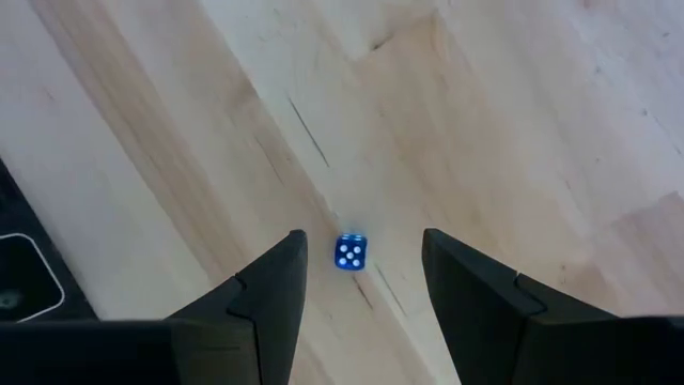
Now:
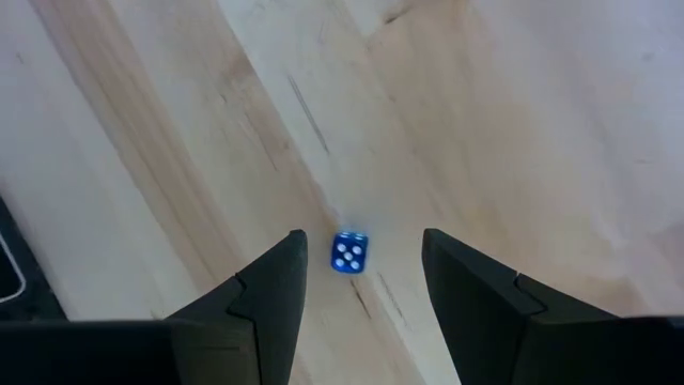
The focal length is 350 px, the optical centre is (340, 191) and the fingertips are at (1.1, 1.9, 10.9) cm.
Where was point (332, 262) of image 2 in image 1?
[336, 261]
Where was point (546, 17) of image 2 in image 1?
[511, 39]
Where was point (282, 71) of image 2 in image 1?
[283, 94]
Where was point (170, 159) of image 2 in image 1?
[185, 175]
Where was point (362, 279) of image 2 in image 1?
[363, 275]
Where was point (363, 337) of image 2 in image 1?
[367, 326]
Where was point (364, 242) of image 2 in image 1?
[363, 242]
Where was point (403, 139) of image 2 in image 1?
[393, 150]
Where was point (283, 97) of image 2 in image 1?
[285, 117]
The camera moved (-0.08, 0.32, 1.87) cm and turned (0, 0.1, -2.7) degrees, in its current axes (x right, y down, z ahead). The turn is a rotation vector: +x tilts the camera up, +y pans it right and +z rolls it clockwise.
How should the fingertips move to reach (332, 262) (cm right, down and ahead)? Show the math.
Same point in image 1: (336, 261)
Lens distortion: small
Corrected for the turn = (336, 261) rotated by (0, -0.1, 2.7) degrees = (332, 261)
Parallax in y = 261 - 262 = -1 px, too small to triangulate
Estimated depth ≈ 13.8 cm
Right of the camera = (x - centre x) · depth / focal length = (332 - 340) · 13.8 / 350 = -0.3 cm
Down from the camera = (y - centre y) · depth / focal length = (262 - 191) · 13.8 / 350 = 2.8 cm
Offset = (right, down, depth) - fingertips = (-0.3, 2.8, 13.8) - (1.1, 1.9, 10.9) = (-1.4, 0.9, 2.9) cm
Is that point where the fingertips would close? no
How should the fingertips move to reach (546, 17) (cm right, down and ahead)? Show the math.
Same point in image 1: (511, 39)
Lens distortion: small
Corrected for the turn = (511, 39) rotated by (0, -0.1, 2.7) degrees = (517, 47)
Parallax in y = 47 - 17 = 30 px
Pixels from centre = 47 - 191 = -144 px
Depth = (focal length · move down - pixels from centre · move ahead) / parallax = (350 · 0.32 - (-144) · 1.87) / 30 = (112 - (-269.28)) / 30 = 381.28 / 30 = 12.7 cm
Right of the camera ≈ 7.6 cm
Down from the camera ≈ -6.4 cm
Offset = (right, down, depth) - fingertips = (7.6, -6.4, 12.7) - (1.1, 1.9, 10.9) = (6.5, -8.3, 1.8) cm
Is that point where the fingertips would close? no
